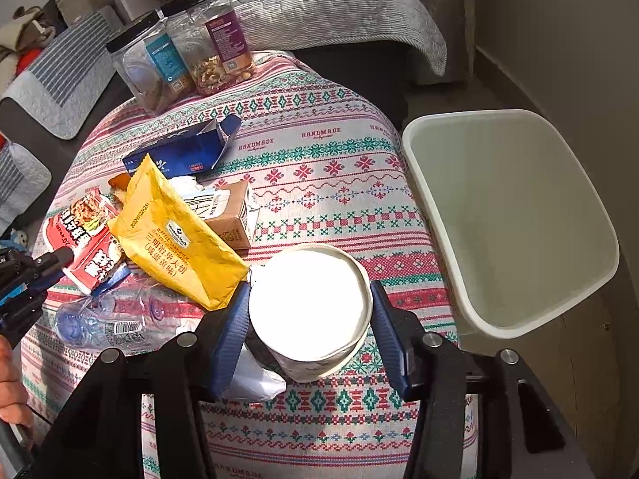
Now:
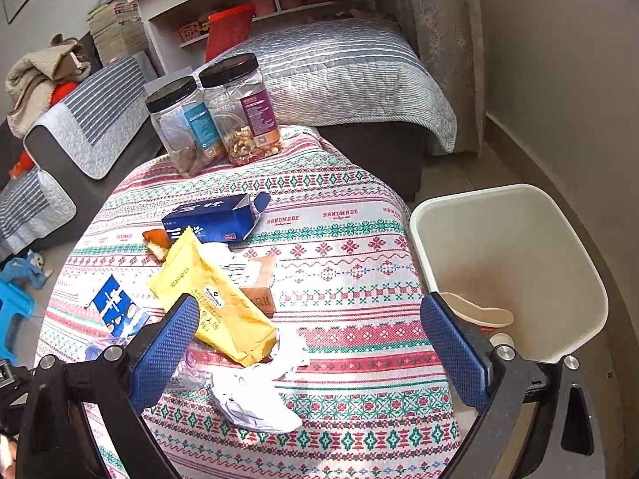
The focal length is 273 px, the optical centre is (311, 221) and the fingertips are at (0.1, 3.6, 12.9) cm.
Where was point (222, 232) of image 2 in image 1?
[187, 163]
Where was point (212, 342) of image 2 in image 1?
[181, 289]
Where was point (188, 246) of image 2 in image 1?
[146, 176]
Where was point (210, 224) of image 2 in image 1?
[174, 156]
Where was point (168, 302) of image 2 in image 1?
[130, 247]
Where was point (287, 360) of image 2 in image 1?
[264, 305]
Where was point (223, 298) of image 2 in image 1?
[187, 236]
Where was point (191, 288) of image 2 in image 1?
[153, 227]
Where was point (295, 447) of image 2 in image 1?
[284, 411]
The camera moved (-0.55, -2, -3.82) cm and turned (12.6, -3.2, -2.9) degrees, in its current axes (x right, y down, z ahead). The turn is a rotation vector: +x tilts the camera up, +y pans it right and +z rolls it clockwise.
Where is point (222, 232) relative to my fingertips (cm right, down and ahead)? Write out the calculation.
Same point in image 1: (187, 163)
Lens distortion: too large to triangulate
Depth by eye ≈ 29.4 cm
Right of the camera ≈ -10.0 cm
Down from the camera ≈ 1.3 cm
Offset = (right, down, depth) − fingertips = (-10.0, 1.3, 29.4) − (0.1, 3.6, 12.9) = (-10.1, -2.3, 16.5) cm
Between the fingers? no
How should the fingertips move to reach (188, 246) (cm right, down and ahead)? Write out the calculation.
Same point in image 1: (146, 176)
Lens distortion: too large to triangulate
Depth by eye ≈ 22.5 cm
Right of the camera ≈ -11.0 cm
Down from the camera ≈ 2.2 cm
Offset = (right, down, depth) − fingertips = (-11.0, 2.2, 22.5) − (0.1, 3.6, 12.9) = (-11.1, -1.4, 9.6) cm
Between the fingers? no
